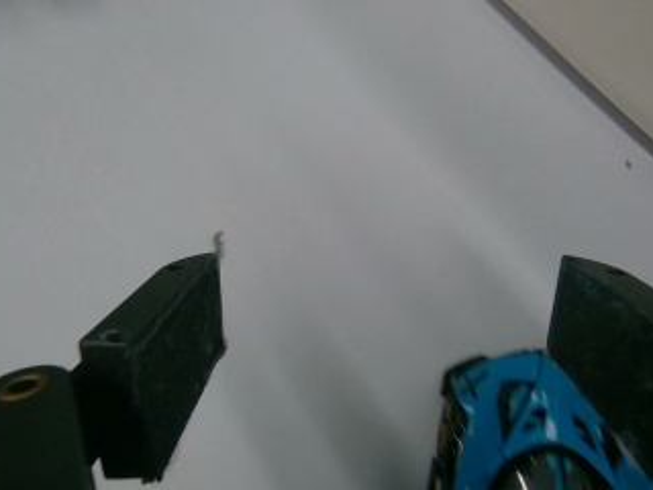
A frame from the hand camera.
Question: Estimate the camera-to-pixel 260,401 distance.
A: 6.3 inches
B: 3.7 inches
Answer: A: 6.3 inches

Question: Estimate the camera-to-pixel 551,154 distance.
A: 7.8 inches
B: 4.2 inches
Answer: A: 7.8 inches

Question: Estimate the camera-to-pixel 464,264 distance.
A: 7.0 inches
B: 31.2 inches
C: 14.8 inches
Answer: A: 7.0 inches

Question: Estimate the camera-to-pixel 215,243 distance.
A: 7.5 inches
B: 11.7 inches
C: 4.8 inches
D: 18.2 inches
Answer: A: 7.5 inches

